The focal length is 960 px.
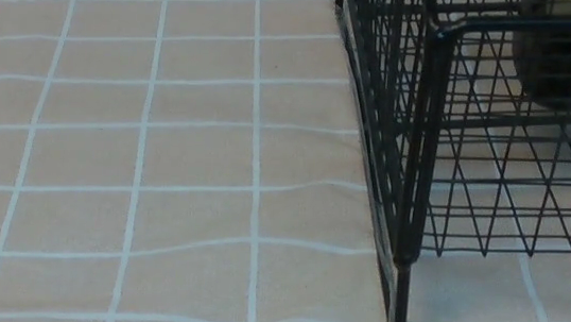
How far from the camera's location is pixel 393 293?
330mm

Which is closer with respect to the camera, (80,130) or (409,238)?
(409,238)

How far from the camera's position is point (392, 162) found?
13.31 inches

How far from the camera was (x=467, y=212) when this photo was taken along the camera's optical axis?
391mm

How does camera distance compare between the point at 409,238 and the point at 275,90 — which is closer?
the point at 409,238

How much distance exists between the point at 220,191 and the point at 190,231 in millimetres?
29

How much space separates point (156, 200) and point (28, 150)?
0.240 ft

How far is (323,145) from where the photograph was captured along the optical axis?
43.7cm

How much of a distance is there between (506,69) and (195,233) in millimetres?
175

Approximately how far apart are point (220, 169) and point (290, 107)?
0.06 m

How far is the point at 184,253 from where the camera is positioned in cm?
37.6

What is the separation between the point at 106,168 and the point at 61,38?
0.12 meters

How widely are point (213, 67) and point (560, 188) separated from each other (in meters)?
0.18

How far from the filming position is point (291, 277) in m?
0.36

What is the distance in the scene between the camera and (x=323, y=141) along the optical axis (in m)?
0.44

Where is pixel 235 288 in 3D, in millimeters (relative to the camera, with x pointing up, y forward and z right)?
(-48, 361, -19)

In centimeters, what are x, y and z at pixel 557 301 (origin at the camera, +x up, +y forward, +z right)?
(-5.1, 35.6, 9.8)

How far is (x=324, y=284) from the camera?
0.36 metres

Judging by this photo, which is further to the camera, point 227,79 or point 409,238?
point 227,79

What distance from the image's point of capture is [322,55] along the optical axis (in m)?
0.50

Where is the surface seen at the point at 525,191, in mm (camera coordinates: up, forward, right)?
(-13, 400, 97)
